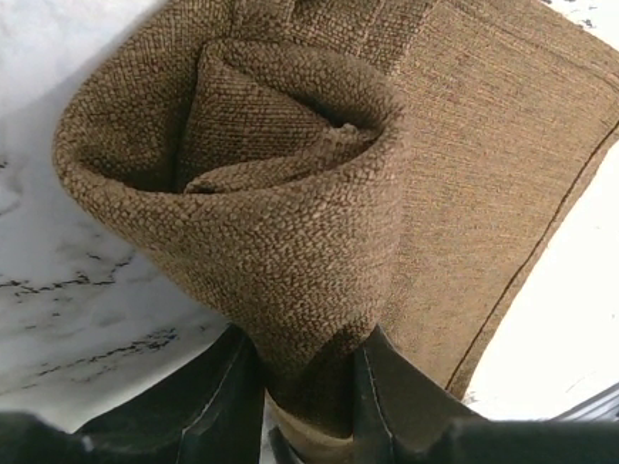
1. i need the depth for the napkin at (471, 143)
Answer in cm.
16.6 cm
2. i need the depth for the surface at (337, 266)
Answer in cm.
10.3 cm
3. i need the depth for the surface at (115, 285)
Answer in cm.
12.1 cm
4. i need the depth for the surface at (44, 245)
Answer in cm.
10.6 cm
5. i need the depth for the surface at (83, 363)
Answer in cm.
12.7 cm
6. i need the depth for the surface at (427, 36)
Answer in cm.
12.8 cm
7. Can you tell if the surface at (174, 261) is more than 20 cm away from the camera? Yes or no?
No
8. depth of the surface at (10, 258)
Answer in cm.
10.3 cm
